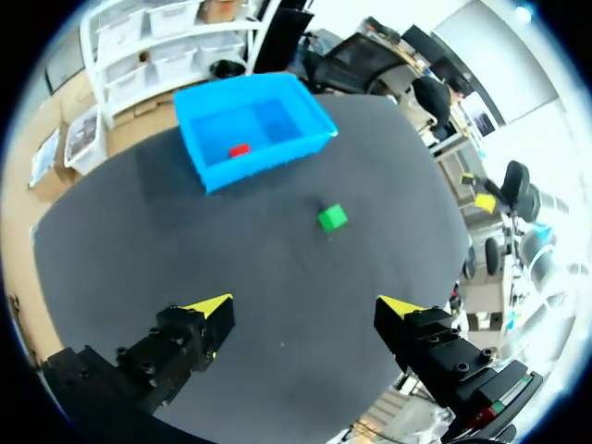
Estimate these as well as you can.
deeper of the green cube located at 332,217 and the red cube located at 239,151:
the green cube
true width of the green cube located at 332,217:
44 mm
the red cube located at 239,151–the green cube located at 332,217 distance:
175 mm
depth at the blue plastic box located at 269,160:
276 mm
